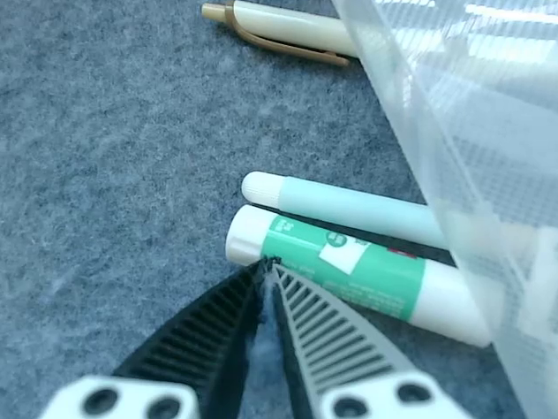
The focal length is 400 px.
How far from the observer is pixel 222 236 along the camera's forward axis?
0.467 ft

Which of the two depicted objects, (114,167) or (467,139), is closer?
(467,139)

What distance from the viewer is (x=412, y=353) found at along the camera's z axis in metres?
0.124

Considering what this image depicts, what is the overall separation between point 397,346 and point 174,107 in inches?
4.54

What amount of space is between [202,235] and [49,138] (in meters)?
0.080

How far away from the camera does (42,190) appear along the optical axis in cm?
16.3

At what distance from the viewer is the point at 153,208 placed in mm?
150

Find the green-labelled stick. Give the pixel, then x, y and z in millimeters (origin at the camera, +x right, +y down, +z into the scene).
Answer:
(350, 273), at (20, 18, 113)

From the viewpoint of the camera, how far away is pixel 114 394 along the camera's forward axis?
7.5 cm

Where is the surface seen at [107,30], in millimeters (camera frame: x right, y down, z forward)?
(-70, -72, 163)

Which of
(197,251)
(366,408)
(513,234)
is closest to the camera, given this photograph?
(366,408)

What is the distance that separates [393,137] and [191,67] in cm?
8.0

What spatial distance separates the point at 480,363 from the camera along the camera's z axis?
11.9 cm

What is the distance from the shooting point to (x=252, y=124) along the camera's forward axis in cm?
14.4

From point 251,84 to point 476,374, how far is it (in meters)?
0.120

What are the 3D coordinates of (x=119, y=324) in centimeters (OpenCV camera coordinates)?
(-5.9, 4.3, 14.9)

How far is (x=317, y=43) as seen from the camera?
0.440ft

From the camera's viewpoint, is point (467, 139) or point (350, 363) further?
point (467, 139)
